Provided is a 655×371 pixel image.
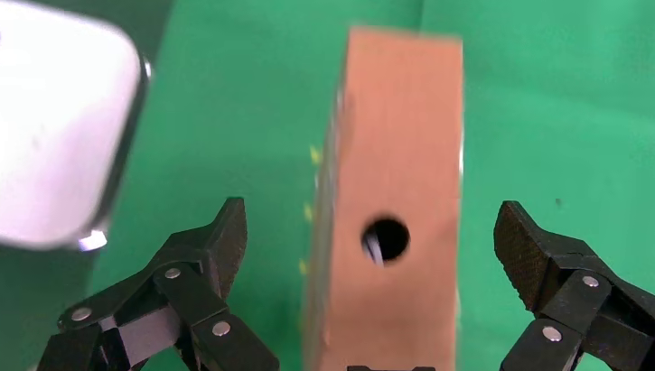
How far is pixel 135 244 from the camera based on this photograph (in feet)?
1.32

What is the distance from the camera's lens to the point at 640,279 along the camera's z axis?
1.289ft

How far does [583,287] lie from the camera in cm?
9.4

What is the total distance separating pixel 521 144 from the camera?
0.42 m

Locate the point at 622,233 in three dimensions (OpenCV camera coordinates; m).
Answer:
(0.316, 0.051, 0.401)

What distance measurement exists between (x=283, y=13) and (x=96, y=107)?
224mm

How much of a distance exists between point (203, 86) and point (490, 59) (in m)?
0.32

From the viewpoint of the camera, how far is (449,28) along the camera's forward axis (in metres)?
0.44

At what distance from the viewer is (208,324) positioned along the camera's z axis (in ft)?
0.28

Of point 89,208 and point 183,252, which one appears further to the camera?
point 89,208

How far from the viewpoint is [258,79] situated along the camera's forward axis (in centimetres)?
43.2

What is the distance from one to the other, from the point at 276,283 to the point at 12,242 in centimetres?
26.5

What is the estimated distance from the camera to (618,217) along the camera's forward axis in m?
0.40

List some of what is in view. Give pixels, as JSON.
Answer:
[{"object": "cardboard box", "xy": [397, 193]}]

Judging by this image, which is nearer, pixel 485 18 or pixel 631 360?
pixel 631 360

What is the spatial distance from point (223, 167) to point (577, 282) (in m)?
0.36

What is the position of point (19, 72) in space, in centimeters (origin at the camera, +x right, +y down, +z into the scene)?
(-32.3, -11.9, 42.9)
